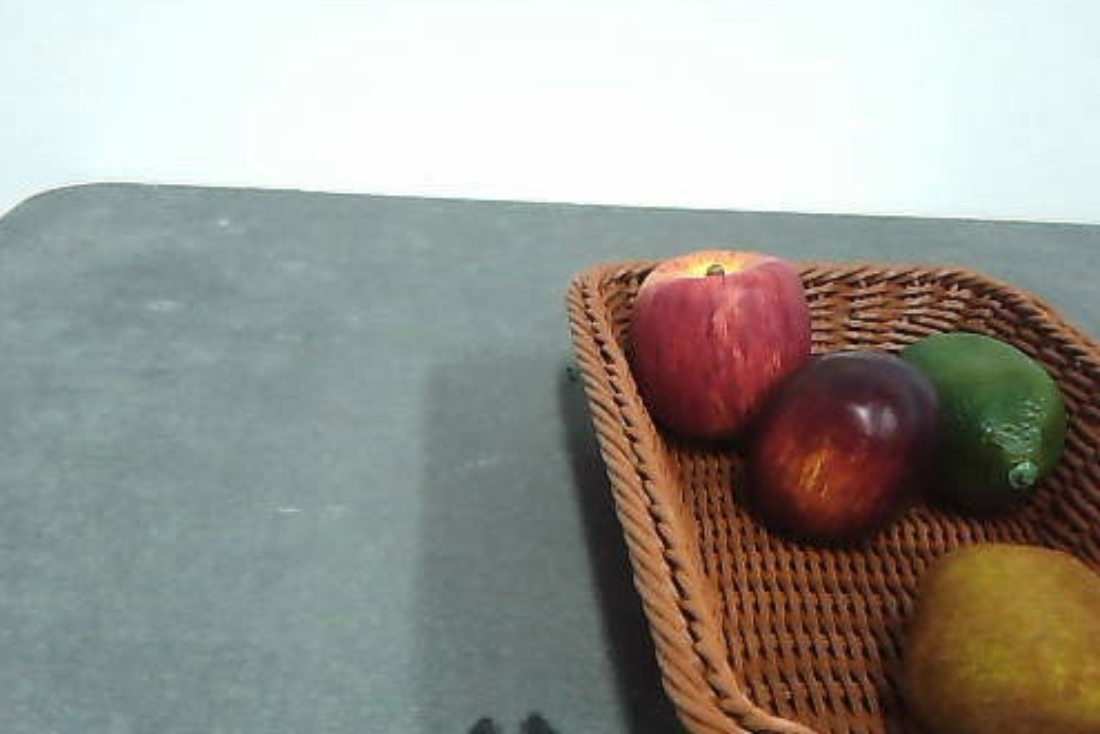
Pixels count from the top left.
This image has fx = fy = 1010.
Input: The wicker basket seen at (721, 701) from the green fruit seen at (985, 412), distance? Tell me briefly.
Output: Best guess: 194 millimeters.
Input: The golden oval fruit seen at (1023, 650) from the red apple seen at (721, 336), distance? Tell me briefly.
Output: Best guess: 162 millimeters.
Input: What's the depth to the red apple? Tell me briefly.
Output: Approximately 365 millimeters.
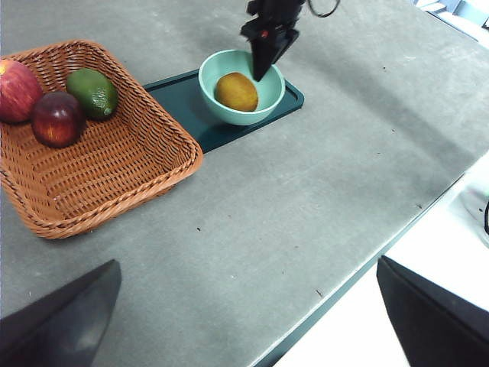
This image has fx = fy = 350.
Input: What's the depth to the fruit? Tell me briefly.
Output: Approximately 509 millimeters.
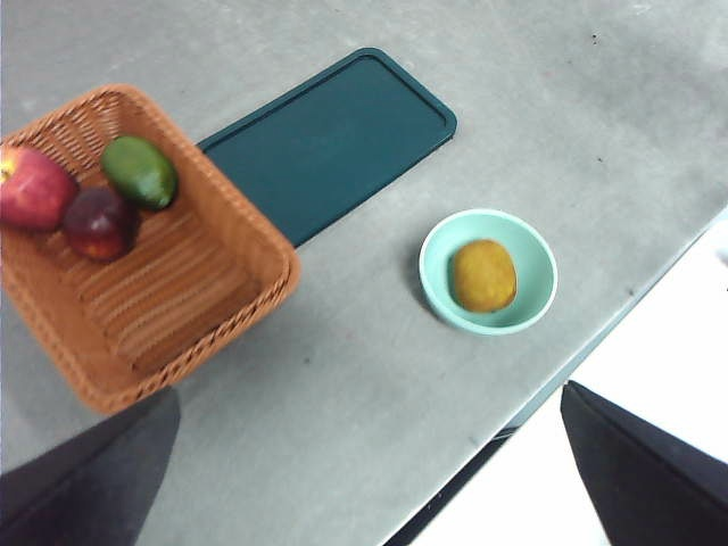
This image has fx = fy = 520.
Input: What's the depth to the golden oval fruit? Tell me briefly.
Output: Approximately 460 millimeters.
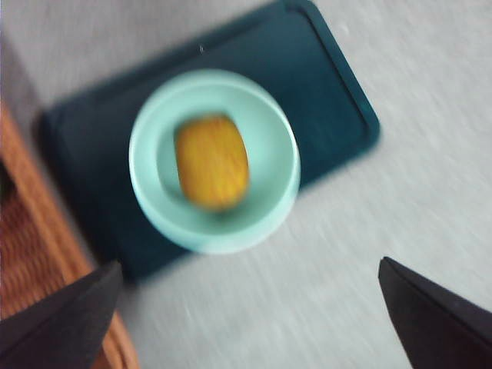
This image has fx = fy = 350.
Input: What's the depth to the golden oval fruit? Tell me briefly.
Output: Approximately 264 millimeters.
